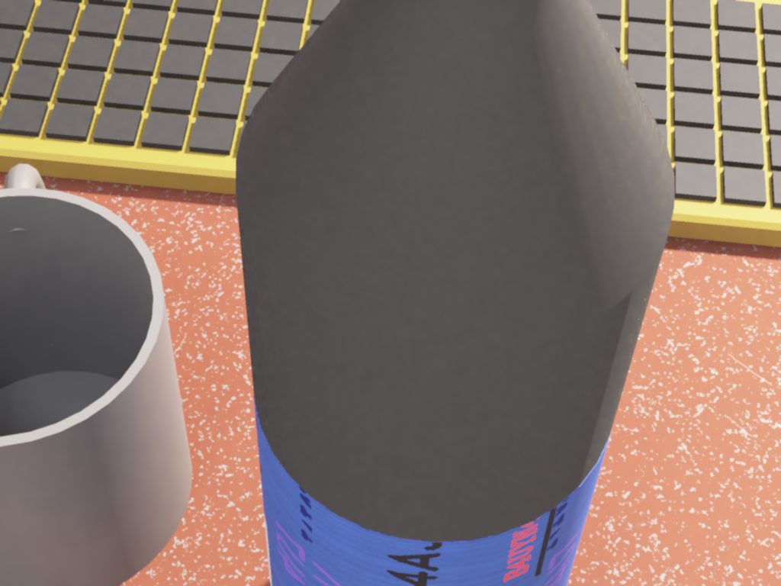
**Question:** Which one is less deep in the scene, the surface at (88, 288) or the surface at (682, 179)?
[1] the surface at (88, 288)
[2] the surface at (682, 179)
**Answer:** [1] the surface at (88, 288)

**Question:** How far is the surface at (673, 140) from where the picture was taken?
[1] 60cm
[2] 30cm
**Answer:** [1] 60cm

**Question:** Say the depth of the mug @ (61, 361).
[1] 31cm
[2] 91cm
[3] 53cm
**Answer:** [3] 53cm

